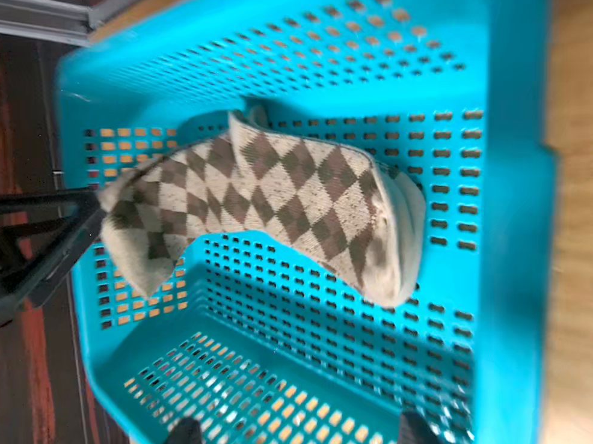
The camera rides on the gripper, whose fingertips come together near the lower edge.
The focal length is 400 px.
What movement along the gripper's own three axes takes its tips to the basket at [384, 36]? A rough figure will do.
4 centimetres to the right, 7 centimetres up and 12 centimetres forward from the fingertips.
